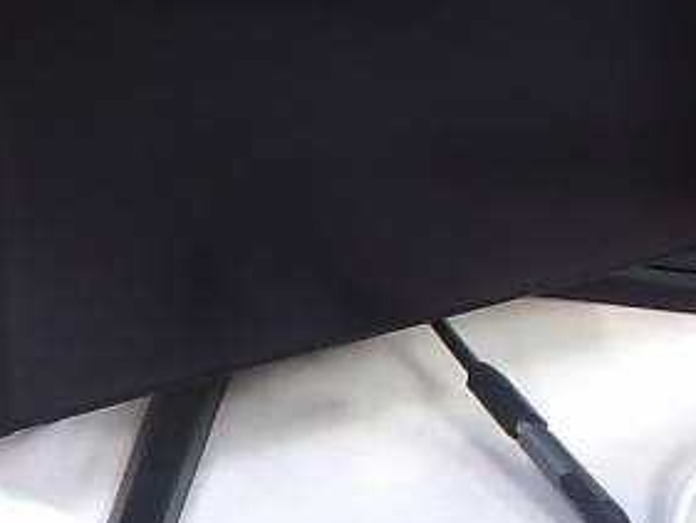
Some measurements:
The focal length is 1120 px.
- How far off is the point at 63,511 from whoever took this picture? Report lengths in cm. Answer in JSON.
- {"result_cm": 34.6}
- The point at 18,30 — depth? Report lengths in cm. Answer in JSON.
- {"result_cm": 25.3}
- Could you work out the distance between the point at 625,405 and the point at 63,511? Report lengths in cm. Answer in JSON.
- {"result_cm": 21.6}
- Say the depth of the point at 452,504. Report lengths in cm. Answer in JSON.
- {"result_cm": 37.2}
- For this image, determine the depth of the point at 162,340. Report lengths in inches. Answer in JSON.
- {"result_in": 12.6}
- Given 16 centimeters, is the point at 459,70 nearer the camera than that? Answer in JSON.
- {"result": false}
